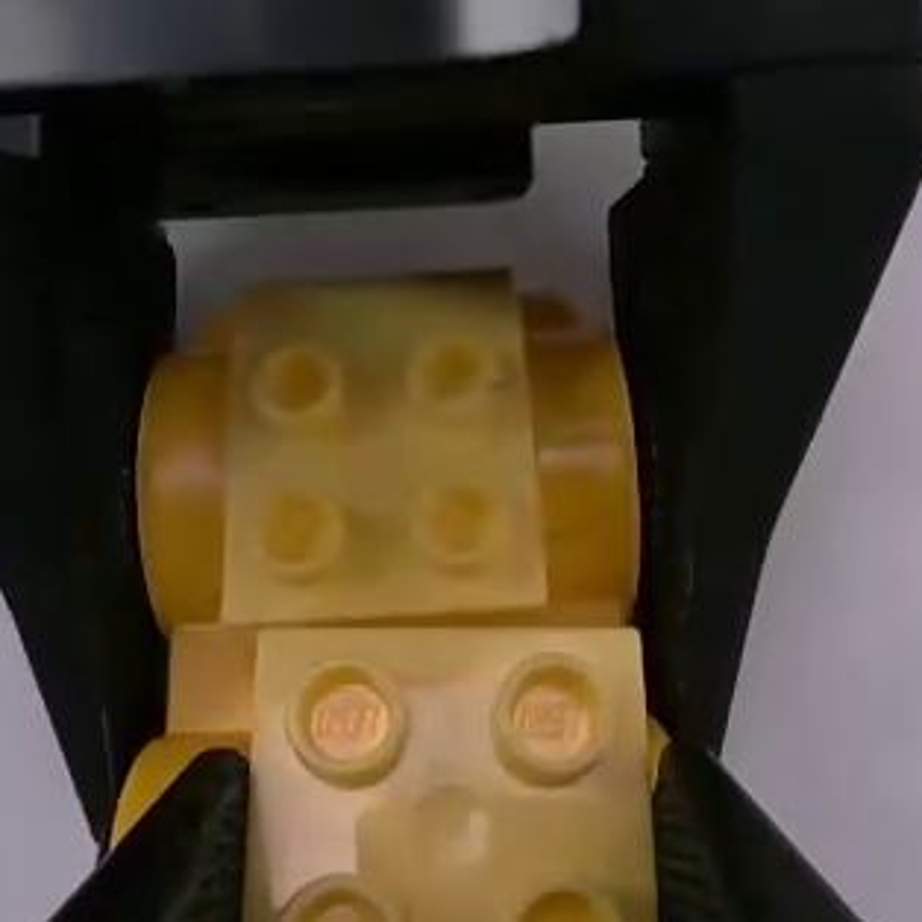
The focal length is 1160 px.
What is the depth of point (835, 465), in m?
0.159
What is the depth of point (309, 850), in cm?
8.6
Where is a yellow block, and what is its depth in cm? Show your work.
Pixel: (450, 882)
Endpoints: (251, 854), (650, 854)
Apparent size = 650 − 251 = 399 px
True size ≈ 3.0 cm
Distance from the camera = focal length × true size ÷ apparent size = 1160 × 3.0 ÷ 399 = 8.7 cm
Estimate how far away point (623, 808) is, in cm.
8.8
